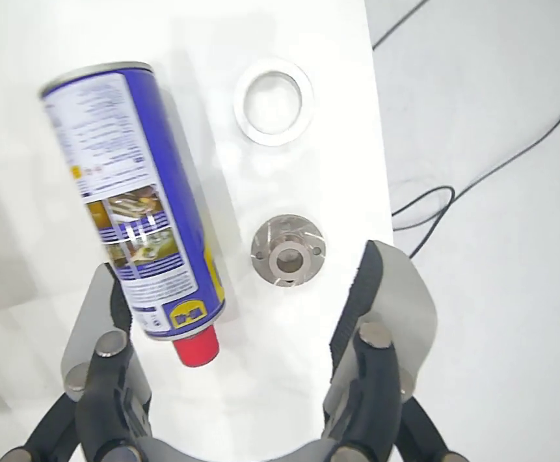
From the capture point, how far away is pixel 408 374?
85 mm

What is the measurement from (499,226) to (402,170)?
29.8cm

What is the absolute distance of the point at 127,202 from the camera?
0.550 feet

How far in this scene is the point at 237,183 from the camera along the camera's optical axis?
23.0 cm

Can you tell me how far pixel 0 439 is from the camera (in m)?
0.311

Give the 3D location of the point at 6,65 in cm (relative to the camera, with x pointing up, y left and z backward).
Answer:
(11.7, 19.3, -20.3)

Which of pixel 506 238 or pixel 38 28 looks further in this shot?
pixel 506 238

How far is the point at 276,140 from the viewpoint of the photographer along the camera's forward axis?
204 millimetres

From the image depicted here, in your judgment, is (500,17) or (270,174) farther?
(500,17)

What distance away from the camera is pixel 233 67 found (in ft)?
0.678

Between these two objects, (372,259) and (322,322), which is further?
(322,322)

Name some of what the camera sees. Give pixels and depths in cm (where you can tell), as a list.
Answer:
- small round metal flange (267, 244): 23.1 cm
- flat white ring (241, 107)

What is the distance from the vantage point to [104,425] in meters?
0.061

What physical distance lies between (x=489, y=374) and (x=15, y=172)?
1216 millimetres

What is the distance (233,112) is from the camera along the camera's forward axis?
0.215 metres

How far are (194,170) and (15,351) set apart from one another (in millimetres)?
257

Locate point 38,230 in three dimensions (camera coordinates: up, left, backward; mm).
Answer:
(-1, 200, -241)

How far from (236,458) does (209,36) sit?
1.238 feet
